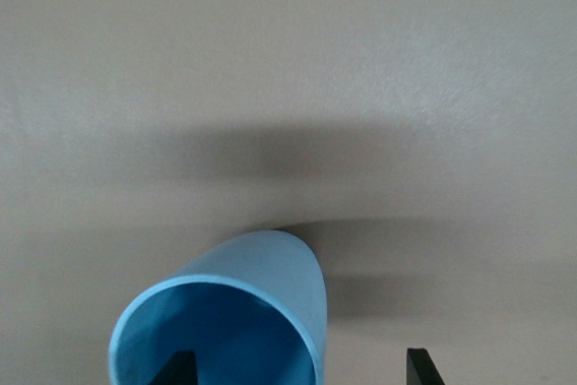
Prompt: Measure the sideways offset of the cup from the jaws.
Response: 3.7 centimeters left

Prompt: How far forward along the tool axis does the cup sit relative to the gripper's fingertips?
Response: 7.4 centimeters

